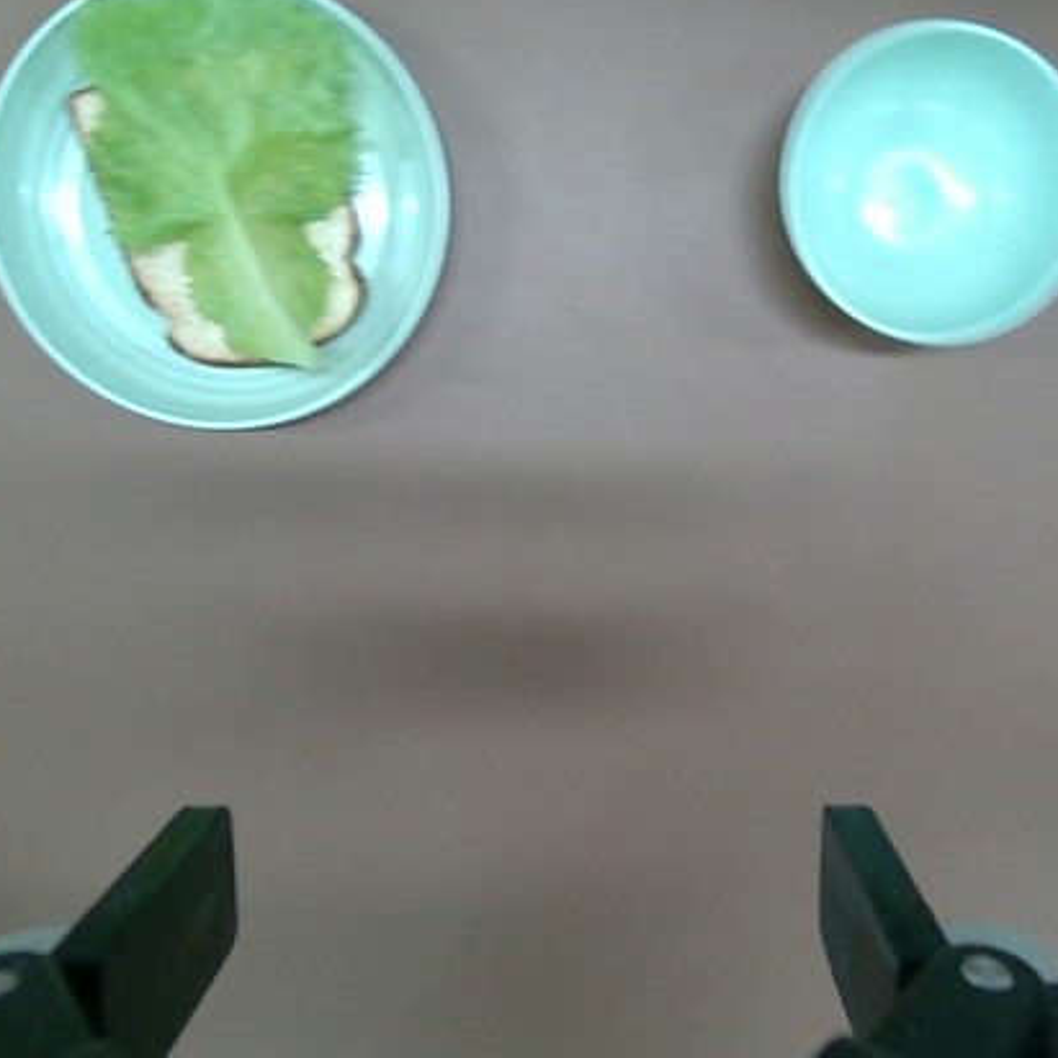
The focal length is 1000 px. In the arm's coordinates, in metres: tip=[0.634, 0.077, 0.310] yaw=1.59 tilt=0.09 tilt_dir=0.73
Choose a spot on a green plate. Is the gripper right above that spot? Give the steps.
Green plate: pixel (21, 132)
Spot straight below the gripper: (531, 477)
Offset right in the image ≈ -0.216 m
Offset up in the image ≈ 0.162 m
Image right, in the arm's axes = (cos(yaw), sin(yaw)) = (cos(1.59), sin(1.59)) = (-0.019, 1.000)
Image up, in the arm's axes = (-sin(yaw), cos(yaw)) = (-1.000, -0.019)
Move = offset right · image right + offset up · image up = -0.216 · (-0.019, 1.000) + 0.162 · (-1.000, -0.019) = (-0.158, -0.219) m
Goal = tip + move = (0.634, 0.077) + (-0.158, -0.219) = (0.476, -0.142) m
Length of the move = √((-0.158)² + (-0.219)²) = 0.270 m
Lined up (within 0.02 m)? 0.270 ≥ 0.02, so no
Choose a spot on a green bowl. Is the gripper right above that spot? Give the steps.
Green bowl: pixel (940, 184)
Spot straight below the gripper: (531, 477)
Offset right in the image ≈ 0.194 m
Offset up in the image ≈ 0.134 m
Image right, in the arm's axes = (cos(yaw), sin(yaw)) = (cos(1.59), sin(1.59)) = (-0.019, 1.000)
Image up, in the arm's axes = (-sin(yaw), cos(yaw)) = (-1.000, -0.019)
Move = offset right · image right + offset up · image up = 0.194 · (-0.019, 1.000) + 0.134 · (-1.000, -0.019) = (-0.138, 0.191) m
Goal = tip + move = (0.634, 0.077) + (-0.138, 0.191) = (0.496, 0.268) m
Length of the move = √((-0.138)² + 0.191²) = 0.236 m
Lined up (within 0.02 m)? 0.236 ≥ 0.02, so no
